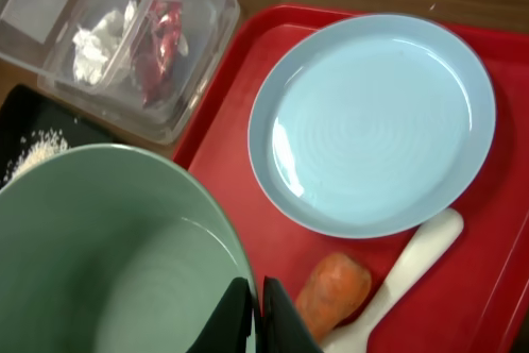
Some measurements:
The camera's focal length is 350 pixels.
> Suppose wrapping paper unrolled sideways across the frame reached the red wrapper first and the carrot second. Which edge, left or right, did it start at? Format: JSON
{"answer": "left"}
> If the camera may only move in a straight line, which of the carrot or the red wrapper is the shorter trip to bump? Format: JSON
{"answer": "the carrot"}
> After a horizontal flip of the picture, which one should I tell a viewer is the rightmost, the carrot or the red wrapper? Format: JSON
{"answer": "the red wrapper"}
> If you set aside whichever of the carrot and the red wrapper is farther from the camera, is the red wrapper what remains? Format: JSON
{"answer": "no"}
